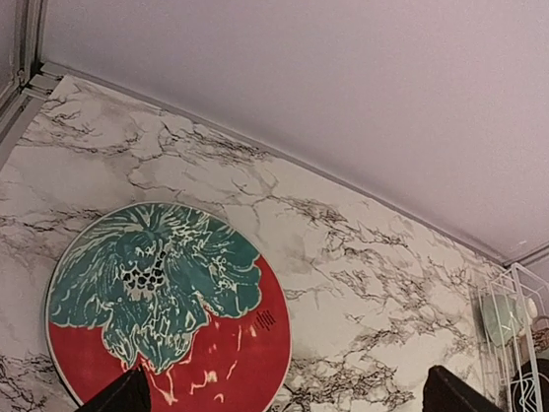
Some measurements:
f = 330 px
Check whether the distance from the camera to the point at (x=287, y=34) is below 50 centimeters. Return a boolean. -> true
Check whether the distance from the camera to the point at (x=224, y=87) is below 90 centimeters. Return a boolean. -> true
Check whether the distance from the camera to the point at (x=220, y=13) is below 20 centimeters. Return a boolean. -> false
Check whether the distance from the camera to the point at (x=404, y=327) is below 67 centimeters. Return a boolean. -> true
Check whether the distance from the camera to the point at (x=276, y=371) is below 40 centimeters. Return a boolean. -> true
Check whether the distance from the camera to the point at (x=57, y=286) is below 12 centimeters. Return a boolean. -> false
